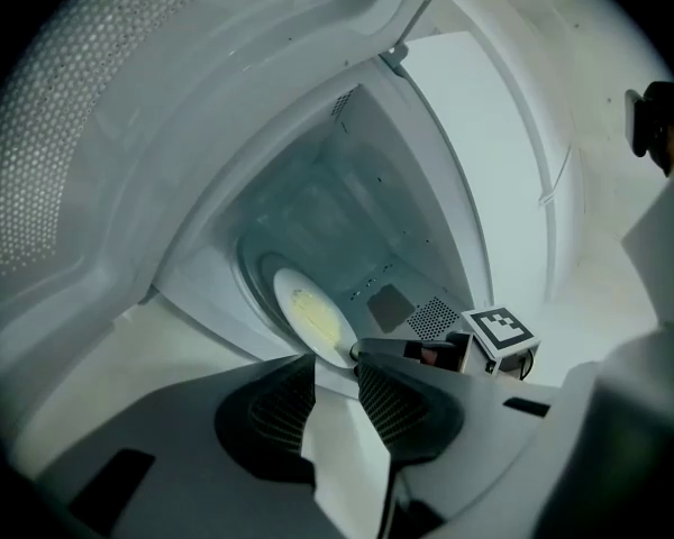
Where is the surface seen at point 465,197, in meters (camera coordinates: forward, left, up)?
(0.117, -0.108, 0.062)

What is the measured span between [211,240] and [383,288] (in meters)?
0.321

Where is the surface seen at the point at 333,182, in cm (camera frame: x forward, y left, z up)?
(32.3, 0.9, 17.6)

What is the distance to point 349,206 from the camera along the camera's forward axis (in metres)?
0.348

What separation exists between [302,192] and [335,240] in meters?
0.125

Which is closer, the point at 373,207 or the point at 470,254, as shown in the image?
the point at 470,254

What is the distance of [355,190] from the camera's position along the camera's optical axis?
0.303 meters

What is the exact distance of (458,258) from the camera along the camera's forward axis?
0.490 ft

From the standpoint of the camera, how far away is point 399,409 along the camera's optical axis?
0.062m

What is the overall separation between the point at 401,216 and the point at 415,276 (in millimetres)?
136

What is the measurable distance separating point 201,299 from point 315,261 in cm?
27.2

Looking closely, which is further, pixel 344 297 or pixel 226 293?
pixel 344 297

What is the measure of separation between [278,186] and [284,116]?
0.227 metres

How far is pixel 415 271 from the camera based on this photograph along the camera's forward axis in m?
0.332

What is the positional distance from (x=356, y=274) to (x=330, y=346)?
24.4 centimetres

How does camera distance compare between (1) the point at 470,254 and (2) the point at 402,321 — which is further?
(2) the point at 402,321

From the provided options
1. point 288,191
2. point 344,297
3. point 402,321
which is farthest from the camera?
point 344,297

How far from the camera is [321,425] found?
6.27 inches

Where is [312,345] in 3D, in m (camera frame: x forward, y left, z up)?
(0.168, 0.025, -0.079)

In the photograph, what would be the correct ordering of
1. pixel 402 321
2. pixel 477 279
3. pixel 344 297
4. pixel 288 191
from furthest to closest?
pixel 344 297, pixel 288 191, pixel 402 321, pixel 477 279

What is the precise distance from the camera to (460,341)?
13.7 cm

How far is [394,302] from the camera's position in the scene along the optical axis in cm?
31.7

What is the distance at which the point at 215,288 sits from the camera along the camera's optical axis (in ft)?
0.448
